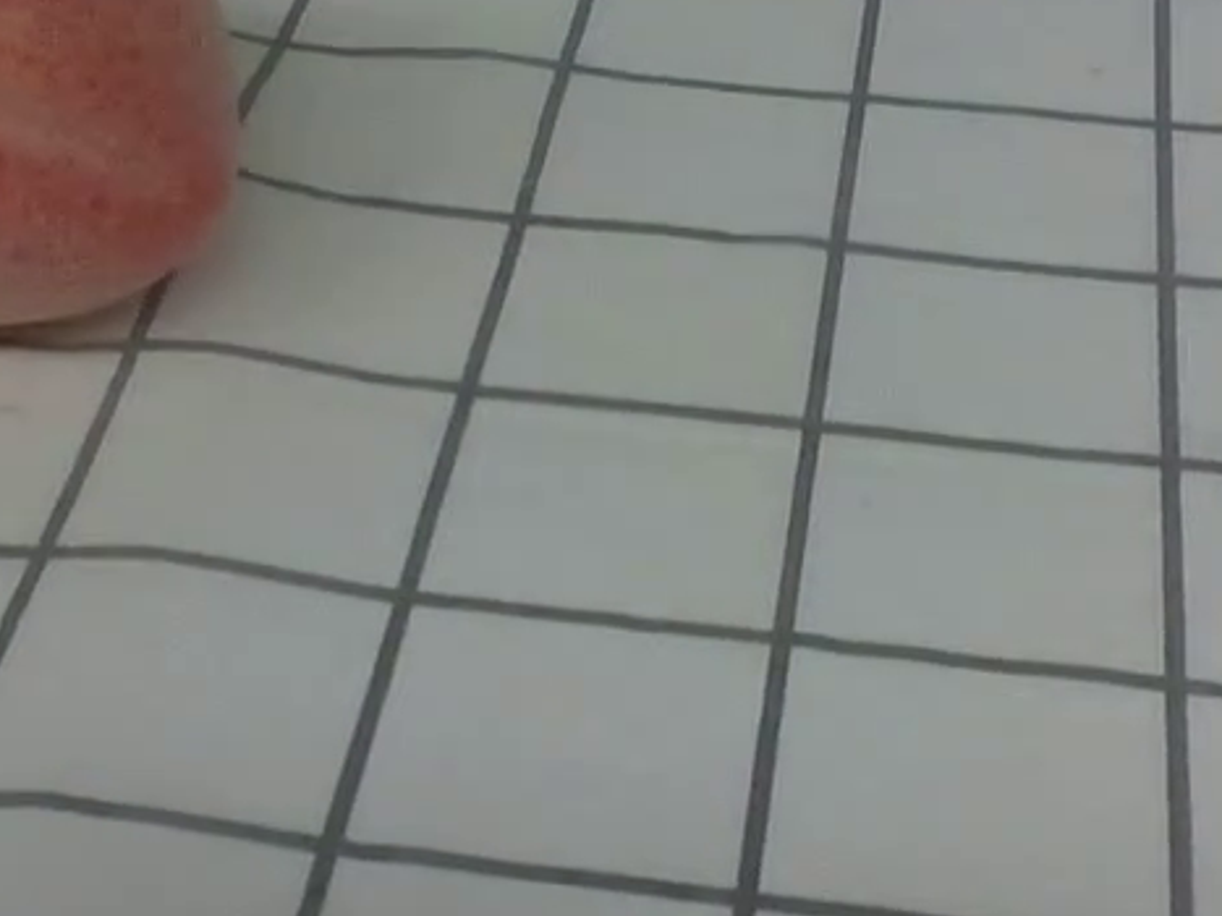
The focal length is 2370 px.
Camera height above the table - 21.4 centimetres
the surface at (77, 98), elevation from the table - 4.4 centimetres
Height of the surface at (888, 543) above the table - 0.0 centimetres
